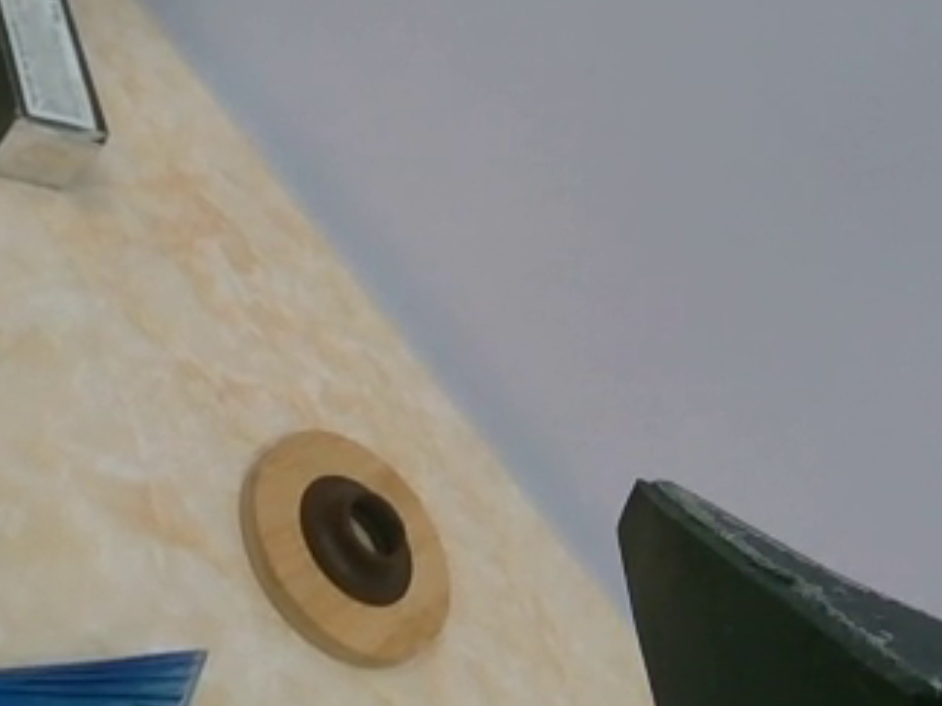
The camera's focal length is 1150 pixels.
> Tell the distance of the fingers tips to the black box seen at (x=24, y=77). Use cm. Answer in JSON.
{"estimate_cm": 44.0}
